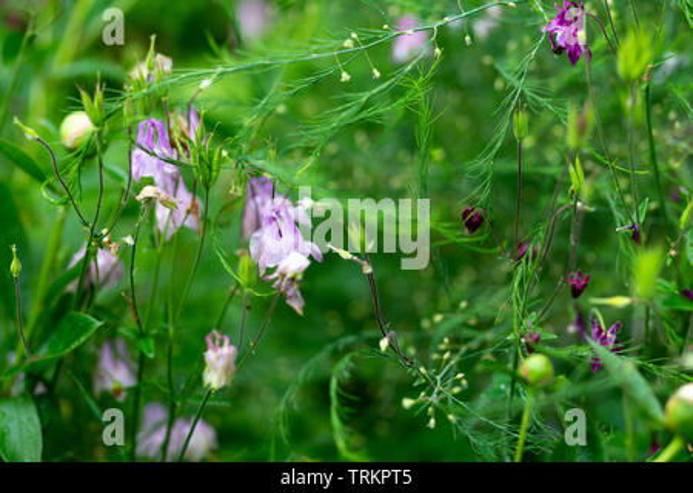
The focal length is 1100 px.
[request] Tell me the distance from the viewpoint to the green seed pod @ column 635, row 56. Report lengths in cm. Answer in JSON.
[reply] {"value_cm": 43.4}
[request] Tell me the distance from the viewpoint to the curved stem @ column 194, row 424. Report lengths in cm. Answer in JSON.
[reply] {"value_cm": 51.4}
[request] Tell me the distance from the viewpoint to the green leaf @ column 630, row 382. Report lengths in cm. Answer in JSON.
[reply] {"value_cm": 43.6}
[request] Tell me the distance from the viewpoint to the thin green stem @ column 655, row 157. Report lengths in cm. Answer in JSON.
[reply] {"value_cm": 49.1}
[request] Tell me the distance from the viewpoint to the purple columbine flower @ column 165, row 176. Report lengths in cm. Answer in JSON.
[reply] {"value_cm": 54.4}
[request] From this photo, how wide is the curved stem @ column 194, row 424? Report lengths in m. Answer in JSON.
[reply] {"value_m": 0.002}
